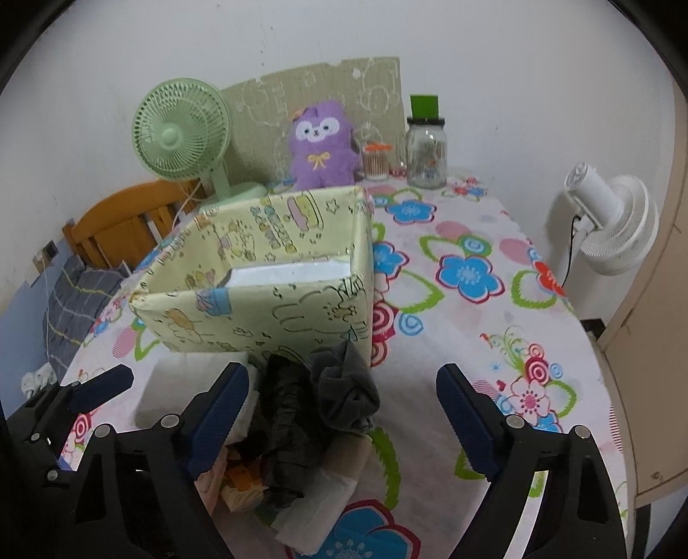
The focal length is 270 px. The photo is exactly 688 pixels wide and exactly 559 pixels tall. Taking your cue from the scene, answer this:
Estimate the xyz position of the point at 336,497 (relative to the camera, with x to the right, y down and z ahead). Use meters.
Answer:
(-0.004, 0.125, 0.129)

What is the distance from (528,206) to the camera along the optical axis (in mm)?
571

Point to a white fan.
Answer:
(610, 224)

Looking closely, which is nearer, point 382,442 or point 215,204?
point 382,442

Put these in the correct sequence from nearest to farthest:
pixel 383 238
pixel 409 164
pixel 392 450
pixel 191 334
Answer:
pixel 392 450 → pixel 191 334 → pixel 383 238 → pixel 409 164

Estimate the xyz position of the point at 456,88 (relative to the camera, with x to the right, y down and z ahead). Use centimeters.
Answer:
(25.3, -45.9, 41.4)

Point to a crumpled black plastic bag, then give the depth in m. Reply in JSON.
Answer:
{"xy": [284, 426], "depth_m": 0.130}

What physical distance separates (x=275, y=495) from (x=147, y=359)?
246 millimetres

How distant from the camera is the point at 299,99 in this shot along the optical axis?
47.7 centimetres

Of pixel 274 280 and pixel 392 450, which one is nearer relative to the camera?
pixel 392 450

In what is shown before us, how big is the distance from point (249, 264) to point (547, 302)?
0.356 m

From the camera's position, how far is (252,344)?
187 mm

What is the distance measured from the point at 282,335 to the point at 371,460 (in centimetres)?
10.7

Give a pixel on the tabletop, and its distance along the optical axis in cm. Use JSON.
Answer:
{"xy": [464, 241], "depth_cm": 32.4}

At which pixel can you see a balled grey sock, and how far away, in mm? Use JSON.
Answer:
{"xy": [348, 396], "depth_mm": 140}

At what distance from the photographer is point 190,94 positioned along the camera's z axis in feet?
0.977

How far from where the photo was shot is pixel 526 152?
475 millimetres

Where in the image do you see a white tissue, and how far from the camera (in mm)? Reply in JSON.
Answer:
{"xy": [318, 512], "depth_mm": 121}

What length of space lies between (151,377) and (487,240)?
0.406 meters

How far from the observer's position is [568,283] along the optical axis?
0.738 meters

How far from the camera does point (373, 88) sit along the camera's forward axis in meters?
0.448

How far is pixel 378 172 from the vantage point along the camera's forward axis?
516 millimetres
